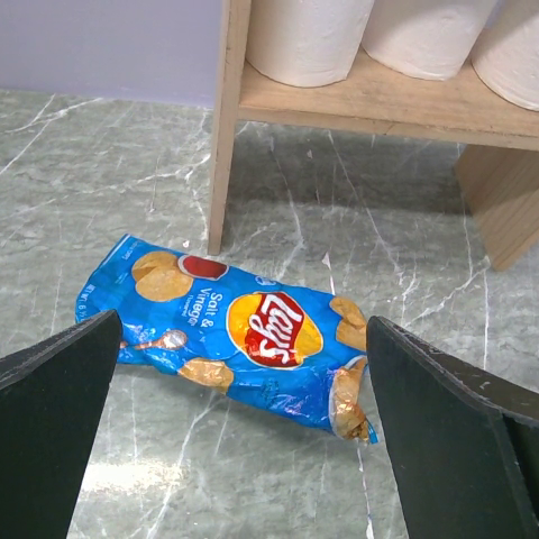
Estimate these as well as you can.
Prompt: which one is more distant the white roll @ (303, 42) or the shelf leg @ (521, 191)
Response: The shelf leg is the farther one.

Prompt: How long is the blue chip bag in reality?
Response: I'd say 274 mm.

